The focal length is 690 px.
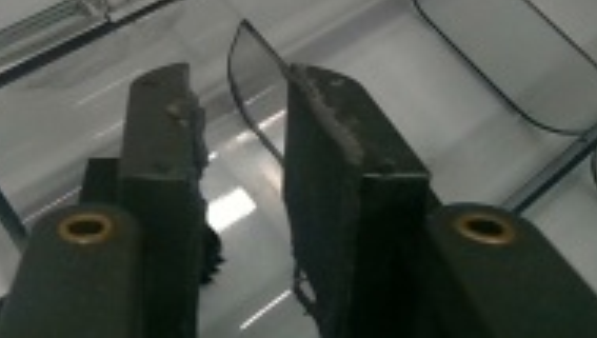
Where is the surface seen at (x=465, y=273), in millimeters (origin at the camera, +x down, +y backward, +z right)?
(10, -70, 15)

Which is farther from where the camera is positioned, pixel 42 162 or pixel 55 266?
pixel 42 162

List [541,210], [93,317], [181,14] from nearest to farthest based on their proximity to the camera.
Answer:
1. [93,317]
2. [181,14]
3. [541,210]

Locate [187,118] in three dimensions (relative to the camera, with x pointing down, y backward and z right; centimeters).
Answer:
(-0.7, -8.8, -1.4)

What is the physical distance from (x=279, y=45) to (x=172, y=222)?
0.095m

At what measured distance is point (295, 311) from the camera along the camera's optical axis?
0.132 metres

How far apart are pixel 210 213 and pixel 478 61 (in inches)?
3.17

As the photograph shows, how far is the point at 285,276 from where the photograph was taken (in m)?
0.136

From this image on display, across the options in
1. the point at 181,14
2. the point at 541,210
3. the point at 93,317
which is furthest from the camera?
the point at 541,210

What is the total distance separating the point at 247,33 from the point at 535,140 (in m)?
0.077

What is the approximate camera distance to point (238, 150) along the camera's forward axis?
146mm

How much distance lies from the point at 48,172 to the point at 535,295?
0.096 meters

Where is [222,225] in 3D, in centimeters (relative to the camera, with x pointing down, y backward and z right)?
(1.1, -13.8, -1.5)

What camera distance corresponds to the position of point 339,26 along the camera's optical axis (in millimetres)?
170

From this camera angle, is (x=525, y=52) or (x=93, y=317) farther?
(x=525, y=52)

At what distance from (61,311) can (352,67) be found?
0.398 feet

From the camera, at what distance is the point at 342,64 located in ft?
0.547

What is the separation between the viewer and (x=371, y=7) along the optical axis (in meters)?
0.175

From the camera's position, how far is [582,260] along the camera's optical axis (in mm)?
163

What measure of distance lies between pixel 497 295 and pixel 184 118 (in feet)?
0.137

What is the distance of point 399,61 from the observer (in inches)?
6.76

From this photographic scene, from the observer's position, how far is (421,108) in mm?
168
